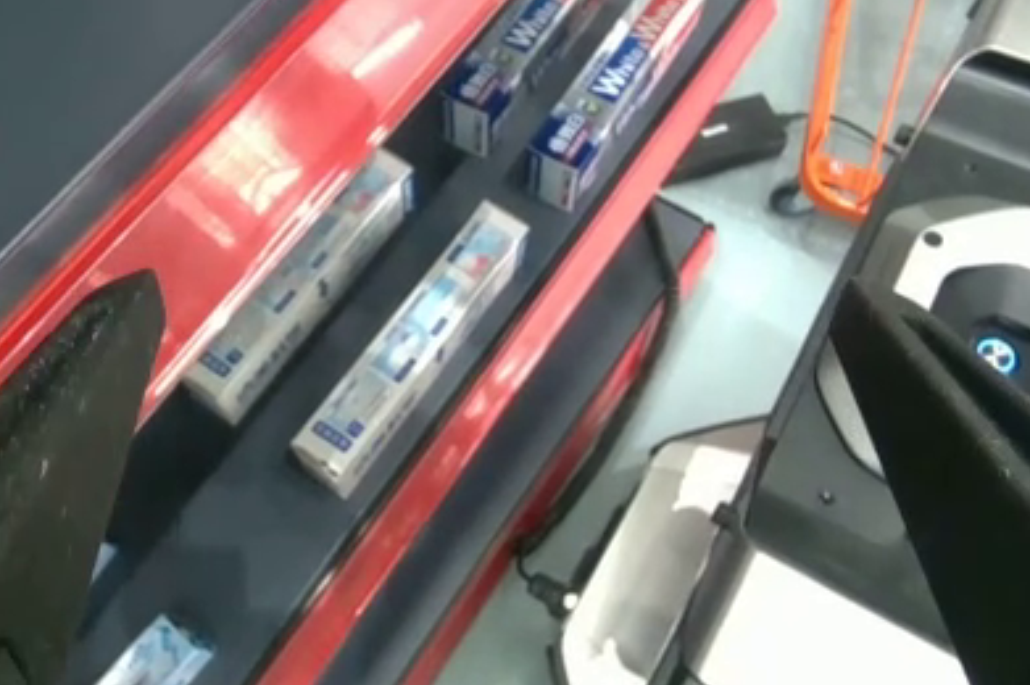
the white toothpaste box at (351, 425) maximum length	242 millimetres
